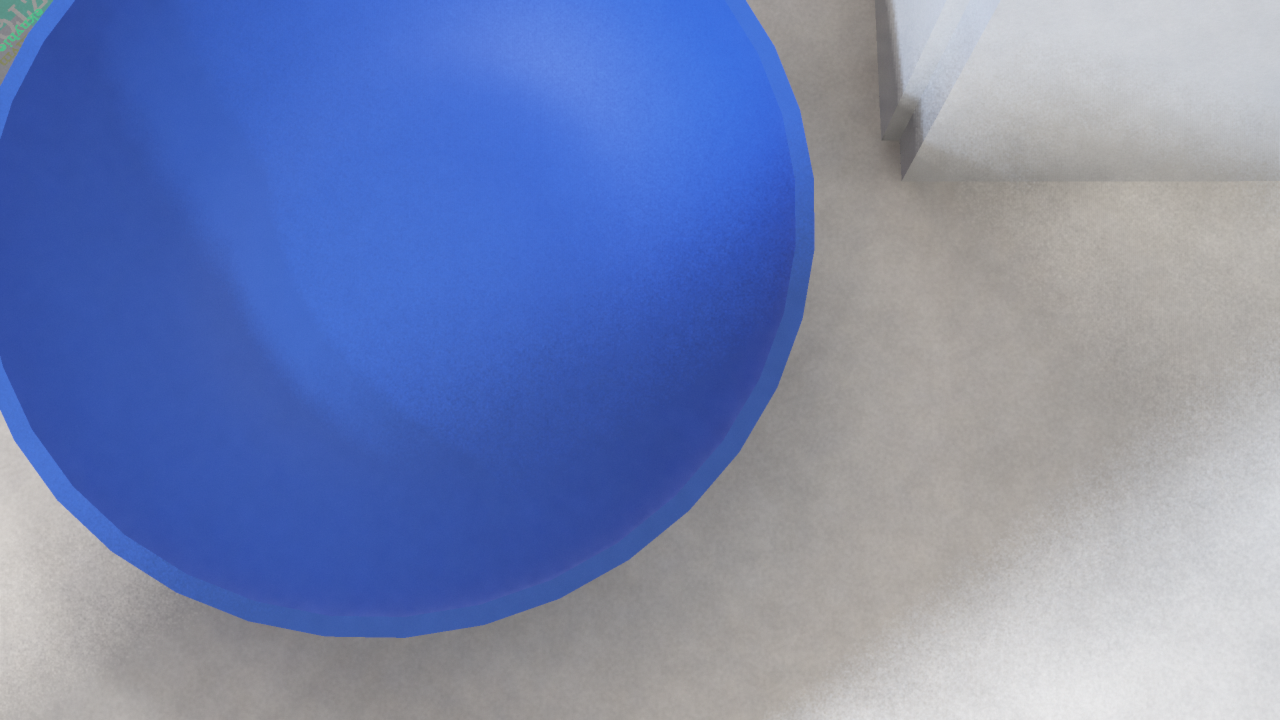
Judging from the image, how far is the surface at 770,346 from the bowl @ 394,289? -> 76 mm.
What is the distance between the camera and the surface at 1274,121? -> 228 mm.
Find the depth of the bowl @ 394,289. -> 246 mm.
